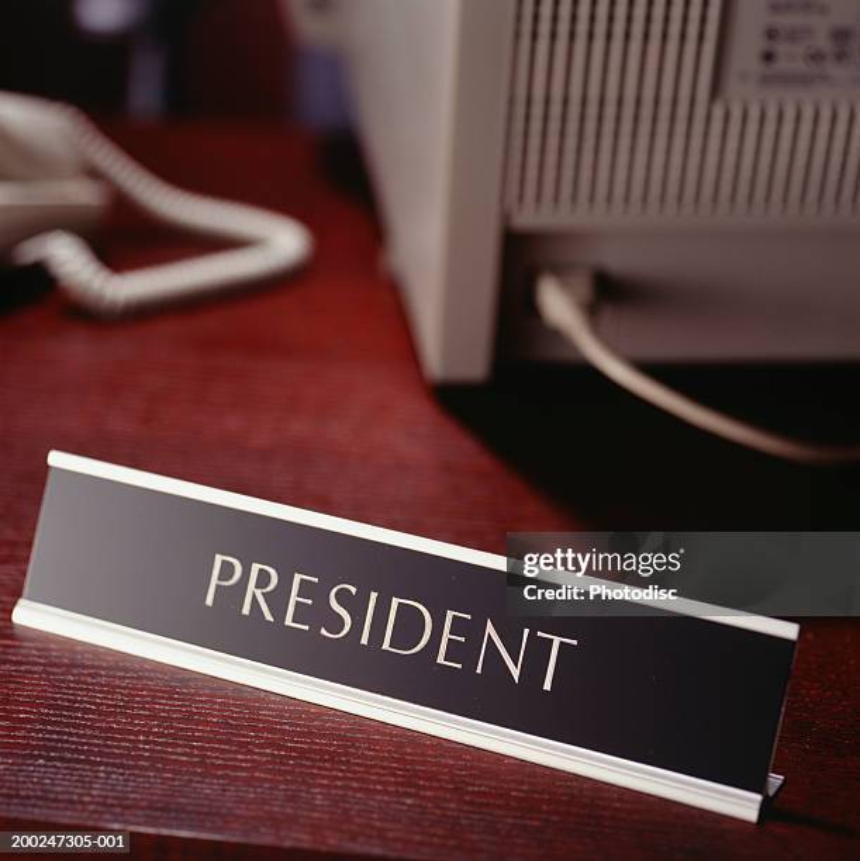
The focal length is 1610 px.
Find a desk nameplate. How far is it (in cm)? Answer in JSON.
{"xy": [407, 632], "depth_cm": 43.5}
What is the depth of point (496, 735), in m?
0.433
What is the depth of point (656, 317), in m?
0.612
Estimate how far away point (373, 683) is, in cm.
44.1
